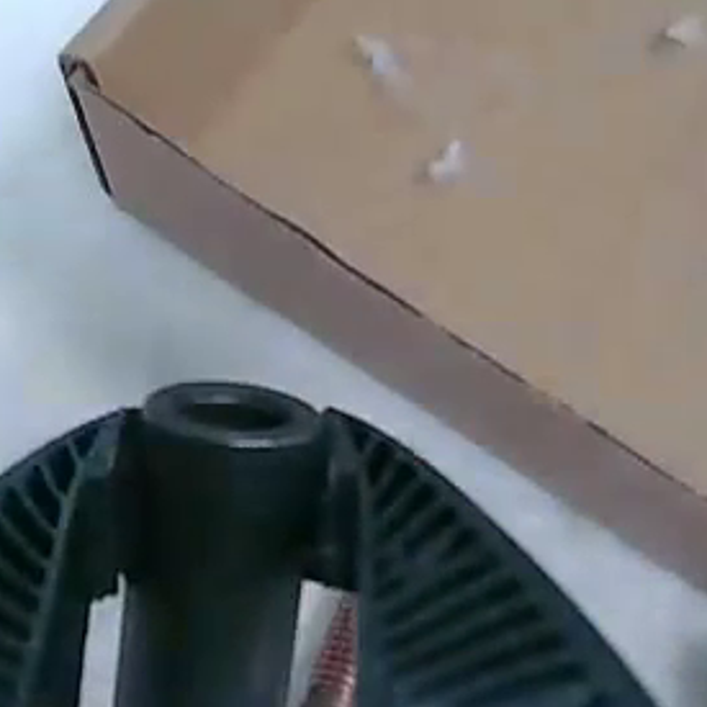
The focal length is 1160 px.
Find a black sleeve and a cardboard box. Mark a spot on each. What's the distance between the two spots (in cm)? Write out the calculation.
Black sleeve: pixel (209, 587), depth ≈ 11.8 cm
Cardboard box: pixel (484, 376), depth ≈ 16.4 cm
Gap in the image plane ≈ 4.1 cm
Depth gap = 16.4 - 11.8 = 4.6 cm
Total distance = √(gap in the image plane² + depth gap²) = √(4.1² + 4.6²) = 6.2 cm
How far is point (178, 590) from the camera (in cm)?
11.9
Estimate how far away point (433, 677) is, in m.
0.089
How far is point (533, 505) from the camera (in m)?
0.189
